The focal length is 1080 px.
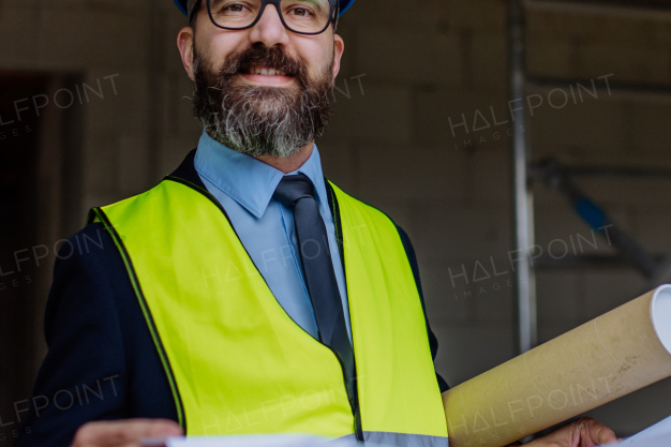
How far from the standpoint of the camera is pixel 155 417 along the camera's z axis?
129cm

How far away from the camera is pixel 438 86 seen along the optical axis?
4571 millimetres

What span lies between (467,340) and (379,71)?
3.88ft

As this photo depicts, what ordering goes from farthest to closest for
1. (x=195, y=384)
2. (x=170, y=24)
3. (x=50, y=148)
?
(x=50, y=148) → (x=170, y=24) → (x=195, y=384)

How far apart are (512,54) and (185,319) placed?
1675mm

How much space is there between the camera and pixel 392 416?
1344mm

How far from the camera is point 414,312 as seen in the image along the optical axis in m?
1.54

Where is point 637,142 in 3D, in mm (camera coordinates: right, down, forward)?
(1379, -373, 4819)

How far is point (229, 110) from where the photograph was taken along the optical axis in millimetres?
1433

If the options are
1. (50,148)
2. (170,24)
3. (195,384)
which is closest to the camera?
(195,384)

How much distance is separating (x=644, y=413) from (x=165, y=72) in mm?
2533

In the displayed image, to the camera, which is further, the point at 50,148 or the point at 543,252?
the point at 50,148

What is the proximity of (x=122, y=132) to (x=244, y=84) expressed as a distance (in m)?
2.93

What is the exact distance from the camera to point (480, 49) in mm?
4643

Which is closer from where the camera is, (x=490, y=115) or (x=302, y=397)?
(x=302, y=397)

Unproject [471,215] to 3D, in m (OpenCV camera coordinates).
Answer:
(0.58, -0.03, 4.56)

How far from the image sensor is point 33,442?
46.4 inches

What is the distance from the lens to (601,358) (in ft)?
3.34

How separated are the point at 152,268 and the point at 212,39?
33 centimetres

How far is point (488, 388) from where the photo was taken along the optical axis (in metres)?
1.23

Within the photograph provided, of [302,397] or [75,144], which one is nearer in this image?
[302,397]

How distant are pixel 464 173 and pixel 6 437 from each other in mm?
5751

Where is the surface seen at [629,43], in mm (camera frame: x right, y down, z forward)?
(1342, -823, 4808)
